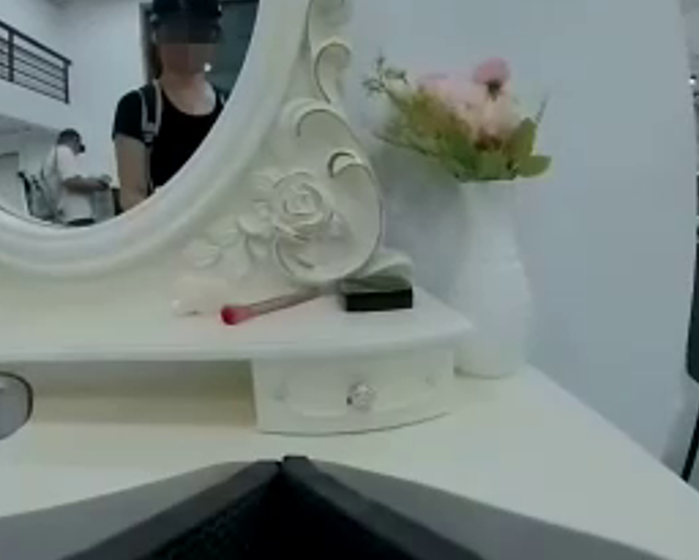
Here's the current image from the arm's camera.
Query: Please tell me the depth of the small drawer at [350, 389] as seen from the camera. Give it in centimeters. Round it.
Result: 33
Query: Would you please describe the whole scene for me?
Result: The photo shows a cream-white dressing table with an ornate carved mirror, a small drawer, and a brush with a reddish tip lying beside a small black item. A white vase of pink flowers and green leaves stands on the right against a pale wall. The mirror reflects a person in a black top and cap, with another person in a white top further back.
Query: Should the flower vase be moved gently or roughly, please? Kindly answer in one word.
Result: Gently
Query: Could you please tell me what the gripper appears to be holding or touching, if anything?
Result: Nothing that can be seen
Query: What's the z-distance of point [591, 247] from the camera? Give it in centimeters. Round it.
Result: 54
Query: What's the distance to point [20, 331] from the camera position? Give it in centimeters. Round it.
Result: 33
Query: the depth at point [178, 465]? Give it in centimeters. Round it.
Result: 29
